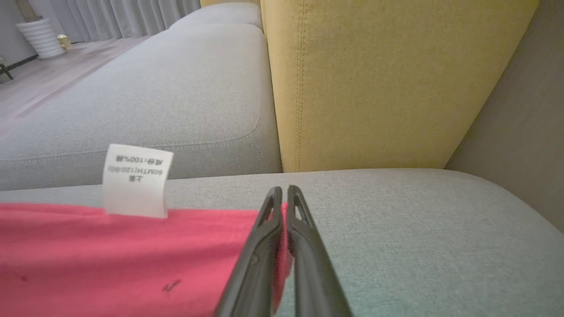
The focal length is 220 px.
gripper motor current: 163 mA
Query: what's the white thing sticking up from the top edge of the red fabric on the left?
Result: It's a white fabric label with printed text.
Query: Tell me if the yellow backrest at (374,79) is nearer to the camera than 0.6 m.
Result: yes
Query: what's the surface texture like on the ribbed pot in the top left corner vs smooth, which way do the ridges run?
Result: It has ridges running horizontally around it.
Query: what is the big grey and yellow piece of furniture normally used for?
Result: It's normally used for sitting or lounging on.
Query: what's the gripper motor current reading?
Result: 163 mA
